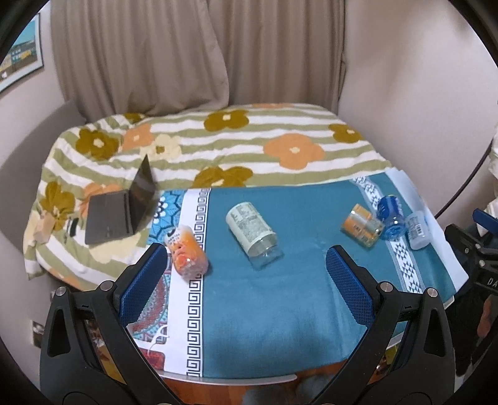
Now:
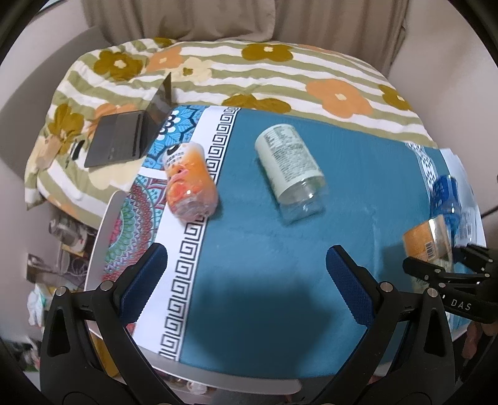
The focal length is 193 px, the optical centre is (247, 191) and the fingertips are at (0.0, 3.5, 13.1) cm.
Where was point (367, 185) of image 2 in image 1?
[314, 227]
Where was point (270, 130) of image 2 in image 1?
[234, 209]
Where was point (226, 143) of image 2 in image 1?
[205, 220]
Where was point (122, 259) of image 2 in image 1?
[146, 312]
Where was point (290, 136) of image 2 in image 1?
[248, 211]
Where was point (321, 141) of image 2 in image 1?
[273, 204]
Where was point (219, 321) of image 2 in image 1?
[225, 341]
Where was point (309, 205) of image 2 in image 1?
[270, 253]
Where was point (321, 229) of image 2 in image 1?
[283, 267]
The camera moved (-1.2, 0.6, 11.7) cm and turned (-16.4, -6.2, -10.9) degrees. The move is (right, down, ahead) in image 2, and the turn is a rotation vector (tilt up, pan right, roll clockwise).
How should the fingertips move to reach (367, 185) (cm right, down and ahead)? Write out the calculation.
Match in image 1: (314, 227)
Lens distortion: too large to triangulate
Depth ~ 26.2 cm
Right of the camera ~ 19.0 cm
Down from the camera ~ -1.0 cm
Offset = (right, down, depth) - fingertips = (19.0, -1.0, 26.2) - (0.0, 3.5, 13.1) = (19.0, -4.5, 13.1) cm
Is that point where the fingertips would close? no
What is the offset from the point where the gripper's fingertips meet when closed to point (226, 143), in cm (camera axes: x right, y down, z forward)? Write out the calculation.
Match in image 1: (205, 220)
Lens distortion: too large to triangulate
Depth ~ 29.4 cm
Right of the camera ~ -3.3 cm
Down from the camera ~ -7.5 cm
Offset = (right, down, depth) - fingertips = (-3.3, -7.5, 29.4) - (0.0, 3.5, 13.1) = (-3.3, -11.0, 16.3) cm
Is that point where the fingertips would close? no
